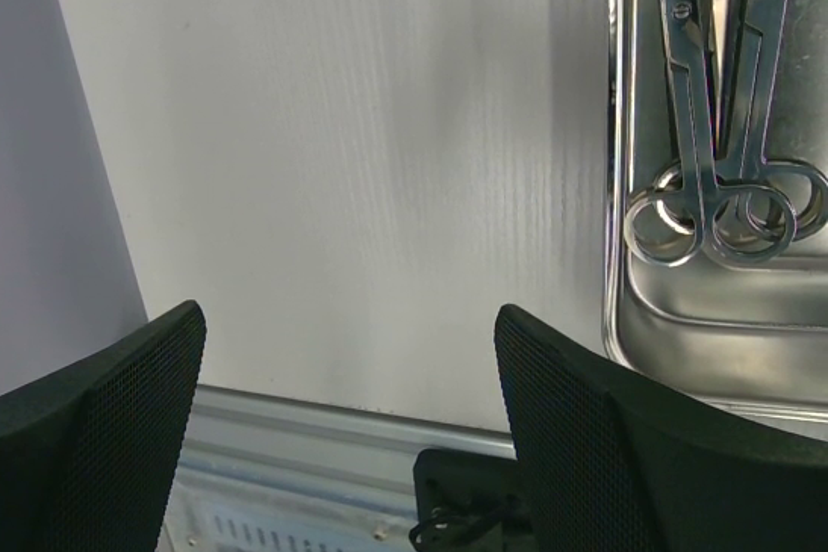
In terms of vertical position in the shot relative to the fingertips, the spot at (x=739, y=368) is further down.
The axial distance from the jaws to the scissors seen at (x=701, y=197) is 6 cm.
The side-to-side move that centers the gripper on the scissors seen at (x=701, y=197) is 12 cm right.
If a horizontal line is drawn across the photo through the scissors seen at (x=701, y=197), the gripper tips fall below it.
